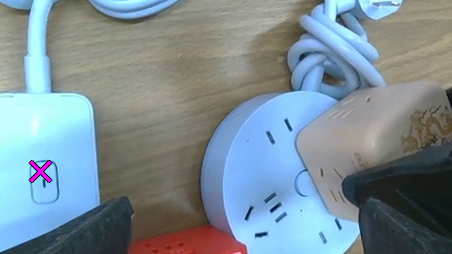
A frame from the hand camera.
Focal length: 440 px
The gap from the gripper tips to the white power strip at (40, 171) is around 95 mm.
